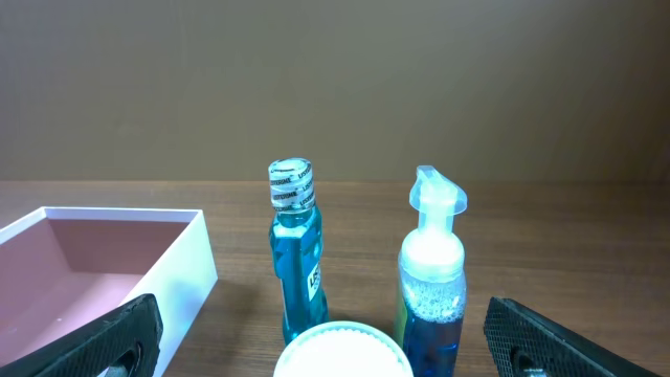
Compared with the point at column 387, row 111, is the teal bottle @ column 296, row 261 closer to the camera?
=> Yes.
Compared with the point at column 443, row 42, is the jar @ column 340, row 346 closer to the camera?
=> Yes.
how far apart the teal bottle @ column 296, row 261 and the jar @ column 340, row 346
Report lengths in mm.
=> 62 mm.
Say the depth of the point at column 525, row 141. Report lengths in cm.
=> 58.2 cm.
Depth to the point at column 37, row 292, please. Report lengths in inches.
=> 14.6 in.
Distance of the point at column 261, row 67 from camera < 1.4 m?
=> Yes.
